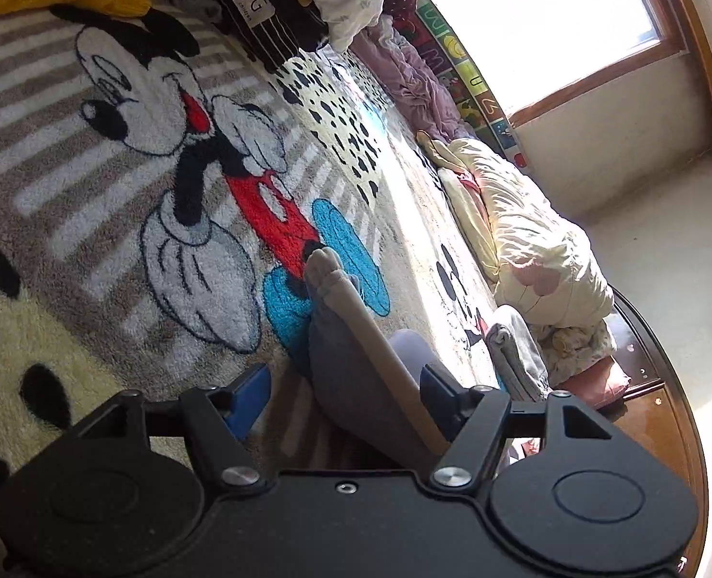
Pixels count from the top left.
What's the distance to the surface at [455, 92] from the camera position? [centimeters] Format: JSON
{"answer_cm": 149.7}
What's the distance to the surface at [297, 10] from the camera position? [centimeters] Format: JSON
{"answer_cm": 31.0}
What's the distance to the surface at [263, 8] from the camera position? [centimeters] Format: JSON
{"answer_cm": 28.9}
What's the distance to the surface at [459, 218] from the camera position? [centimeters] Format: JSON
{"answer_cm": 100.8}
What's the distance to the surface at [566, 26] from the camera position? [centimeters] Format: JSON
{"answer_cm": 121.3}
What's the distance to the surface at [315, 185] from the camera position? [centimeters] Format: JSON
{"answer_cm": 30.3}
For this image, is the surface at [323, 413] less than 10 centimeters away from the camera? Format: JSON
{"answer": false}
